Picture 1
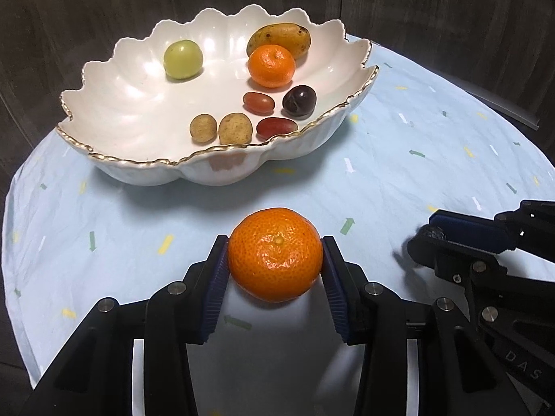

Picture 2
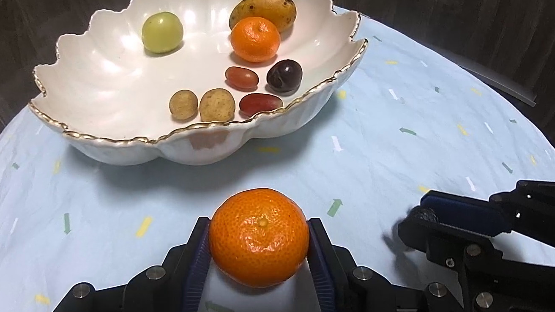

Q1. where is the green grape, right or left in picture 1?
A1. Left.

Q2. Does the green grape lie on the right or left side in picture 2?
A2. Left.

